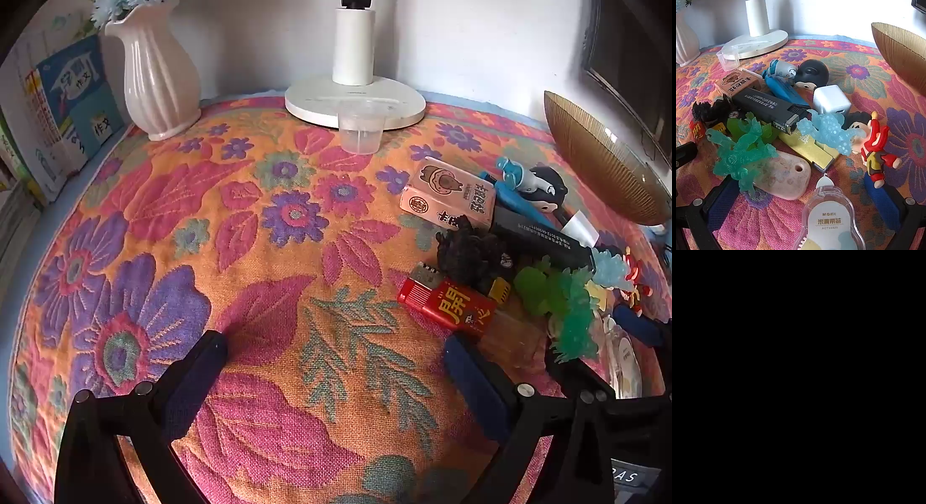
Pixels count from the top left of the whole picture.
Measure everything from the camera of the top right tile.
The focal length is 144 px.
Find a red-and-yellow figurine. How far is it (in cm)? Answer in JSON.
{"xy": [875, 153], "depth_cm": 8.7}
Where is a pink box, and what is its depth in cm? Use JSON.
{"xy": [738, 83], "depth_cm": 14.8}
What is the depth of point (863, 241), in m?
0.064
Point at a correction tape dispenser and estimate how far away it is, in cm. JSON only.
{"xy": [829, 227], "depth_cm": 7.1}
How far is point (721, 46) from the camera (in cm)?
29.1
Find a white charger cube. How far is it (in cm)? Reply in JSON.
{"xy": [831, 102], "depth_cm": 12.0}
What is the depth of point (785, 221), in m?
0.086
